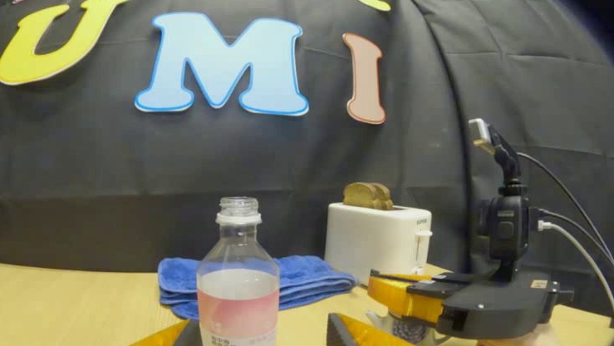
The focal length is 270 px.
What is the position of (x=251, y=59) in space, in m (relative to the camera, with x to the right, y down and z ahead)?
(-0.115, -0.305, 0.561)

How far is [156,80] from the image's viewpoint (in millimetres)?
469

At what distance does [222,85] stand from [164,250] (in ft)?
1.369

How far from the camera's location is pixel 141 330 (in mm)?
241

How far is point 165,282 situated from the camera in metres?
0.344

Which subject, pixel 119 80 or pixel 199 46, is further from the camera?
pixel 199 46

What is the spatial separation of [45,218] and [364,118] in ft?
2.676

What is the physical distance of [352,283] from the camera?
459 millimetres

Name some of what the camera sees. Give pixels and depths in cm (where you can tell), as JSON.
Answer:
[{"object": "clear water bottle", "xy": [238, 302]}, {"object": "patterned teapot", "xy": [409, 330], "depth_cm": 21.9}]

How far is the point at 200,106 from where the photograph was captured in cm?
50.7

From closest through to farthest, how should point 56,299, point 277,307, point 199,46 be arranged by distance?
point 277,307 → point 56,299 → point 199,46

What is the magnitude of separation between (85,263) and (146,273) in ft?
0.471

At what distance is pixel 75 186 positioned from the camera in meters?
0.382

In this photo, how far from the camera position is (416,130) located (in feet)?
2.506

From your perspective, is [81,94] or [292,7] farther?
[292,7]

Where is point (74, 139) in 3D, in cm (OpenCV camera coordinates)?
(-46.5, -10.1, 38.8)

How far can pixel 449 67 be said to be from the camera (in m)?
0.826

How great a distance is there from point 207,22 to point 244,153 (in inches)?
15.71
